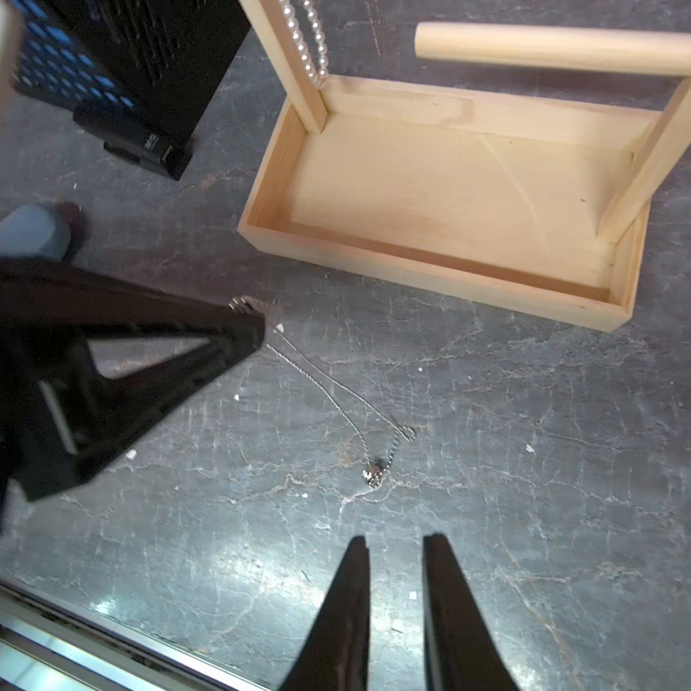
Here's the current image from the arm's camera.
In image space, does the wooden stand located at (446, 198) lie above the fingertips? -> Yes.
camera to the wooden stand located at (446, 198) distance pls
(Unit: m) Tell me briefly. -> 0.333 meters from the camera.
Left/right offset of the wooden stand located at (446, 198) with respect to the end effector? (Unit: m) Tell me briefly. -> 0.041 meters to the right.
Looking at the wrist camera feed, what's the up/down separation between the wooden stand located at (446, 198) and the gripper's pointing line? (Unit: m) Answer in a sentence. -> Shift 0.039 meters up to line up.
